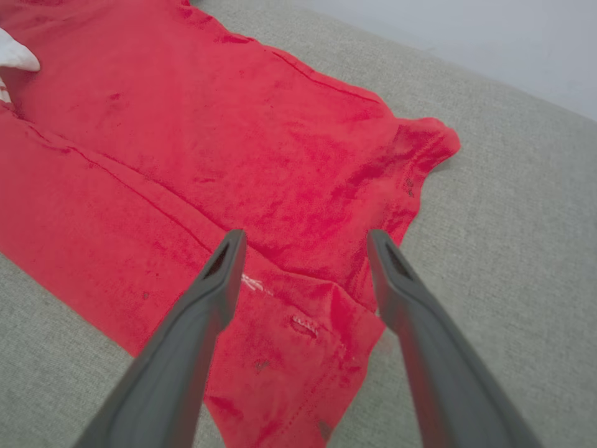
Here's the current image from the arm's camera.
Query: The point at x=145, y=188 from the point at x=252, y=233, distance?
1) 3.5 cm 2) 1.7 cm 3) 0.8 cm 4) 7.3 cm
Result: 4) 7.3 cm
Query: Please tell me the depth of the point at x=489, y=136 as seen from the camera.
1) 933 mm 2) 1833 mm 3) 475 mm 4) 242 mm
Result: 4) 242 mm
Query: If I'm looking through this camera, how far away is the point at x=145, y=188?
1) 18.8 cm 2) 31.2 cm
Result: 1) 18.8 cm
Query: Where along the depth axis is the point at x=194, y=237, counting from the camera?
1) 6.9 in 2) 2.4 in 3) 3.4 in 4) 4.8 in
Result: 1) 6.9 in
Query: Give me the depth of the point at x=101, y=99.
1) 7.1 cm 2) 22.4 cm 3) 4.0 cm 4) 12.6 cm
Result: 2) 22.4 cm
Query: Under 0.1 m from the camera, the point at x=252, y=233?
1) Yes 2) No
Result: 2) No
